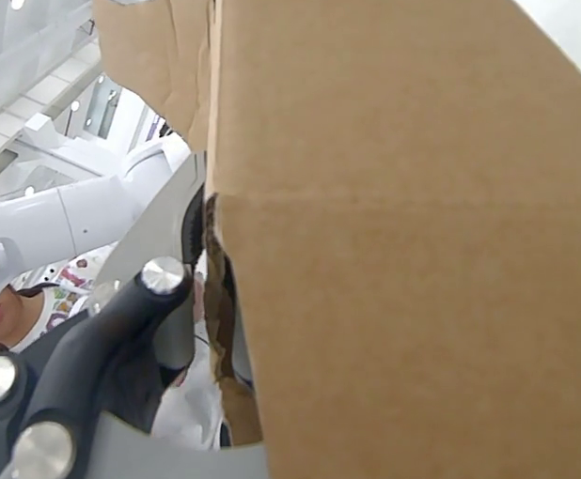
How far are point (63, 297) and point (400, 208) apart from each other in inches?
40.22

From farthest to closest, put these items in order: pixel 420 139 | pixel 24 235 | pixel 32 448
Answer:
1. pixel 24 235
2. pixel 420 139
3. pixel 32 448

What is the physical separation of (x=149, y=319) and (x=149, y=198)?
0.477 metres

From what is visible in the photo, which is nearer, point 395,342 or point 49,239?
point 395,342

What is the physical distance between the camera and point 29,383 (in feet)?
0.227

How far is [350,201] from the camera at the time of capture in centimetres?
6.9

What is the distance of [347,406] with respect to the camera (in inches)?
2.38

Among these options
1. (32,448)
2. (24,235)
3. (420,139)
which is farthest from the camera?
(24,235)

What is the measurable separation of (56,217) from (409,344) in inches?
20.16

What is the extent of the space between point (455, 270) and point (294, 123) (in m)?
0.034

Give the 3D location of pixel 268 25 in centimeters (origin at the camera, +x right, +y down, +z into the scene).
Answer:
(-0.5, -4.8, 9.5)

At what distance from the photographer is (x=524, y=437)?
6.3cm

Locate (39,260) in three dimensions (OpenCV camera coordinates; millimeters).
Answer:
(-295, 27, 505)

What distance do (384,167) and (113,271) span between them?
0.058 meters

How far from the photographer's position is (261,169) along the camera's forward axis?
0.070m

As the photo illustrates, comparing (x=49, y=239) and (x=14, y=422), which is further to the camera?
(x=49, y=239)

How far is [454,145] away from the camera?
8.0 cm

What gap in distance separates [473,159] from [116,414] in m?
0.071

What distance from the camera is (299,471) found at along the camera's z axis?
5.7cm

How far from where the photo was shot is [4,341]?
2.841 feet

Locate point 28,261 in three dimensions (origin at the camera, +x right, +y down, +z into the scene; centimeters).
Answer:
(-30.6, 2.8, 50.1)

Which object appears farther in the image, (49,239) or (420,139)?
(49,239)

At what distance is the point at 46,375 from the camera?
0.225ft
